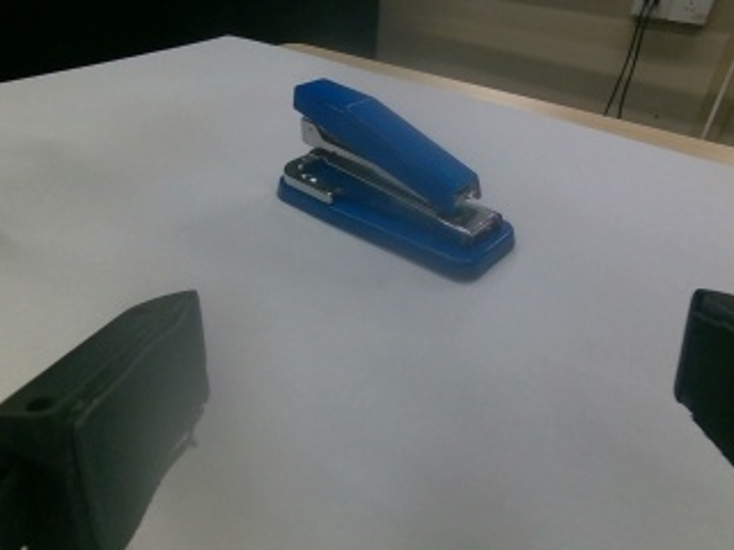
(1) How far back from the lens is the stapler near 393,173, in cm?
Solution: 24.2 cm
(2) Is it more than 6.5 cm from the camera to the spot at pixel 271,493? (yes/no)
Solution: yes
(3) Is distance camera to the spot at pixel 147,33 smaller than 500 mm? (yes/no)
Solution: no
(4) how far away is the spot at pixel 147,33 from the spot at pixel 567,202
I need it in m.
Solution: 0.829 m
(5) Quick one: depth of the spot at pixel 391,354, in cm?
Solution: 19.2 cm
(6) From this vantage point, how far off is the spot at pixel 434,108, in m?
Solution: 0.405 m
